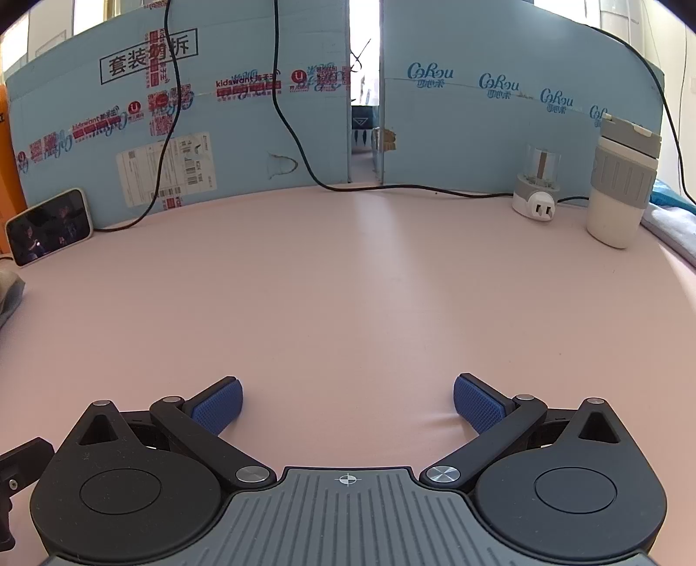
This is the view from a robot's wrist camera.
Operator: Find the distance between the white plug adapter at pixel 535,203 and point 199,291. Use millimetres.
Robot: about 342 millimetres
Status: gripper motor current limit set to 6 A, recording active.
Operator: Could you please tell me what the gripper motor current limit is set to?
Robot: It is set to 6 A.
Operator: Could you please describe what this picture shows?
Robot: A two-fingered gripper faces a pale pink surface with a phone, a white plug adapter, a white and grey cup and black cables on it, in front of light blue cardboard panels.
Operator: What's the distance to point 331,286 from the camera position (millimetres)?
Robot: about 225 millimetres
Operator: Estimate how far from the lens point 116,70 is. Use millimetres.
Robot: about 230 millimetres
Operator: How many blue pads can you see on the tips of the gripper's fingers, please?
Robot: There are two blue pads, one on each finger.
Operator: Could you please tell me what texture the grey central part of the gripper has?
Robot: It has a ribbed texture with raised parallel lines.
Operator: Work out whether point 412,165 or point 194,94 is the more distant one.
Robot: point 412,165
